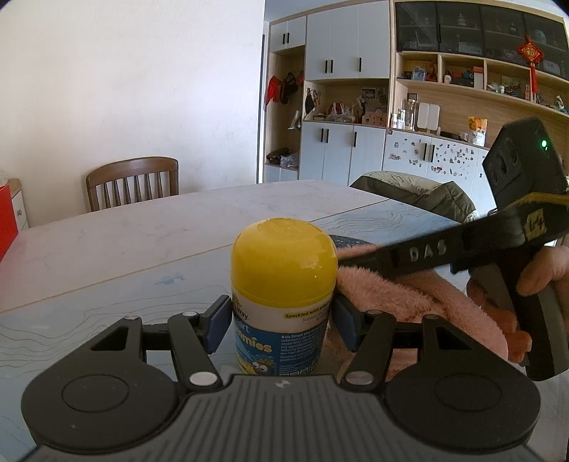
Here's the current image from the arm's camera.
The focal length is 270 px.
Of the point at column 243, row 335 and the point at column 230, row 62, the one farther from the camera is the point at column 230, row 62.
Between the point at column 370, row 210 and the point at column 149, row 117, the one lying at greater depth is the point at column 149, row 117.
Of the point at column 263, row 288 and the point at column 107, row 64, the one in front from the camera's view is the point at column 263, row 288.
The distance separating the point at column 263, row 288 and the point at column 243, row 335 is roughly 34 mm.
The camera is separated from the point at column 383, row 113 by 2135 mm.
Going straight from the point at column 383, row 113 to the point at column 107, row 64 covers 2197 mm.
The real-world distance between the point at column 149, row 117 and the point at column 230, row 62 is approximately 521 mm.
